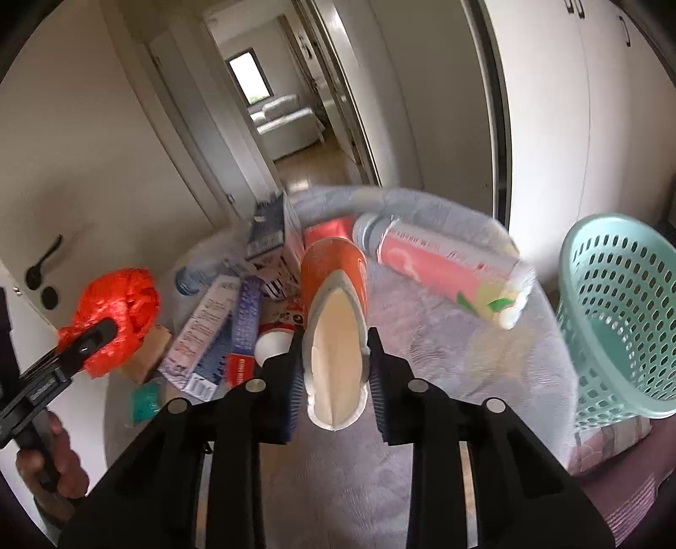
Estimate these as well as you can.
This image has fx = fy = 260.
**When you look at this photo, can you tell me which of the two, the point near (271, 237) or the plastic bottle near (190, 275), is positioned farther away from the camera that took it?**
the plastic bottle

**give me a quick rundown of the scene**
A black gripper is in front of a round, grey patterned surface with small boxes and containers heaped on it, and it's holding a squashed orange item with a pale rim. A pink cylindrical container lies among the items, and a perforated mint basket stands off to the right. Behind are white doors and cabinets, with a doorway open to another room.

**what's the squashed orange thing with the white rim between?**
It's between the two black gripper jaws.

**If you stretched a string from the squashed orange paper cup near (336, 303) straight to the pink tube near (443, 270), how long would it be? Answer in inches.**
4.2 in

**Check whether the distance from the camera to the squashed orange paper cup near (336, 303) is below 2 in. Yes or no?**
no

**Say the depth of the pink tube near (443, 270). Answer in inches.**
7.1 in

